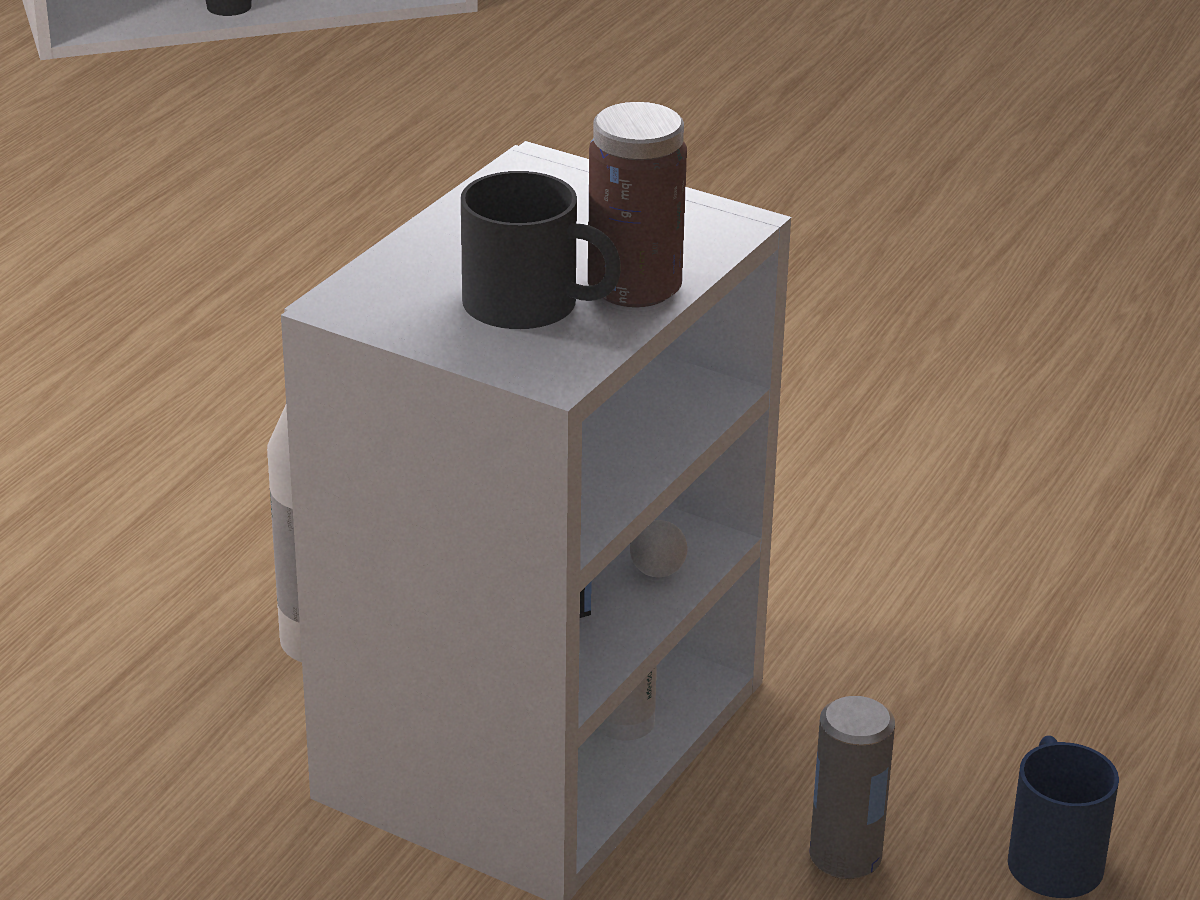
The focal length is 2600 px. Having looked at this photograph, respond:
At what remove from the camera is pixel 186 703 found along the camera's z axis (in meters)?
2.049

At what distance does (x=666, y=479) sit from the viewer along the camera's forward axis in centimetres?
181.1

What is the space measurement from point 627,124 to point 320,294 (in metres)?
0.240

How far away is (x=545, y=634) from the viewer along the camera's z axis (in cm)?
173.8

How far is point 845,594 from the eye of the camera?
2183 millimetres

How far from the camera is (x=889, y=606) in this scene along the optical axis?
7.118ft

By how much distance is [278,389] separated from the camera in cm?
244.0

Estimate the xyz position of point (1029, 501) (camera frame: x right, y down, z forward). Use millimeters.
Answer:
(380, 46, 2302)

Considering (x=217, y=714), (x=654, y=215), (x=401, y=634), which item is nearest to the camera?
(x=654, y=215)

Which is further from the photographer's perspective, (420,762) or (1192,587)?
(1192,587)

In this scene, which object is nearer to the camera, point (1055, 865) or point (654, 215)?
point (654, 215)

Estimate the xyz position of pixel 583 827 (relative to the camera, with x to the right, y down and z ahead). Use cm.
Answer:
(-1.2, 27.7, 190.9)

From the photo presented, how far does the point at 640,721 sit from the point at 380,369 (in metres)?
0.423

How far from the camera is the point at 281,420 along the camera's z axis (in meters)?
2.000

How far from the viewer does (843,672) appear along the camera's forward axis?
2.094 m

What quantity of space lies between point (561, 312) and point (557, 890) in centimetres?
42.7

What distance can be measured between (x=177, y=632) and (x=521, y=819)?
1.382ft
